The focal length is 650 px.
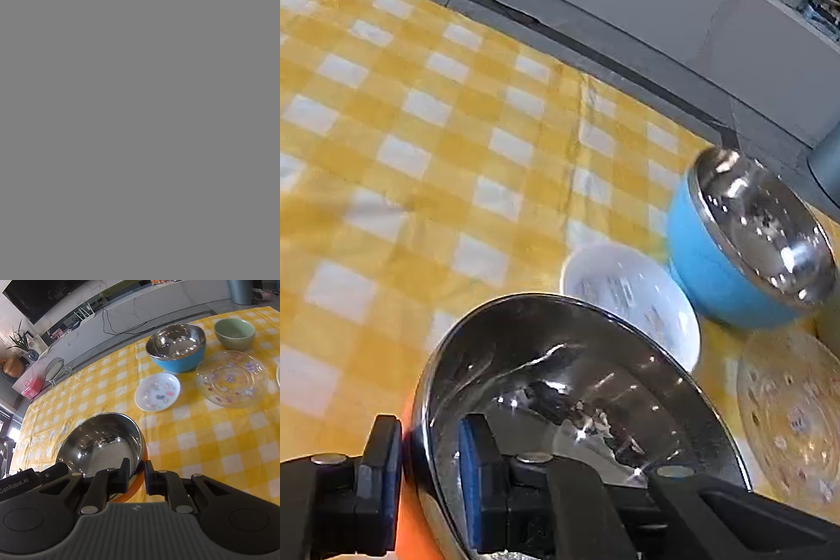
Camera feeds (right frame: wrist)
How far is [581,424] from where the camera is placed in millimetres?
195

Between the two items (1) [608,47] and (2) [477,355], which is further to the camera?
(1) [608,47]

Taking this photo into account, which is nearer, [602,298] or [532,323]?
[532,323]

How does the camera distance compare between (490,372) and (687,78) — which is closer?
(490,372)

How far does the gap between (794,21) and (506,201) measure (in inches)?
59.01

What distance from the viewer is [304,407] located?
0.845 feet

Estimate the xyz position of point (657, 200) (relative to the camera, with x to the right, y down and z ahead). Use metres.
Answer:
(0.074, -0.059, 0.483)

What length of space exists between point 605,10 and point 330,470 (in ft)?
5.585

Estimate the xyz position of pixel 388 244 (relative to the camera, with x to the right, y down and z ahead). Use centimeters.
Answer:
(-9.0, -1.9, 33.3)

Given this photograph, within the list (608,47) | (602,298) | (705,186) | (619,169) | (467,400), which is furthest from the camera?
(608,47)

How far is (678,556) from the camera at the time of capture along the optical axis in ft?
0.275

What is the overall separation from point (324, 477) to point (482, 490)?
0.089 ft

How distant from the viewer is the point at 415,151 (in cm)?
38.5

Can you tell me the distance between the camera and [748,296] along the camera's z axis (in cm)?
37.5

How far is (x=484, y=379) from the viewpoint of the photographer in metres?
0.183

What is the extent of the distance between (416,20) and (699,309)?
1.009ft

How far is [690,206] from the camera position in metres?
0.384

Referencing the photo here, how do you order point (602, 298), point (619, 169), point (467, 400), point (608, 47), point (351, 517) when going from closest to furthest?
point (351, 517) < point (467, 400) < point (602, 298) < point (619, 169) < point (608, 47)

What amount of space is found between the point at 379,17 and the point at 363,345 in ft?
0.957

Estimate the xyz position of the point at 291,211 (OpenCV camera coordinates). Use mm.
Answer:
(-138, -36, 313)

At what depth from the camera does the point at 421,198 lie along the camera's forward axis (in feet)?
1.190

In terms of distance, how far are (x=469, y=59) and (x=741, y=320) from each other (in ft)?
0.910

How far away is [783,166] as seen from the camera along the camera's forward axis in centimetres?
166.6
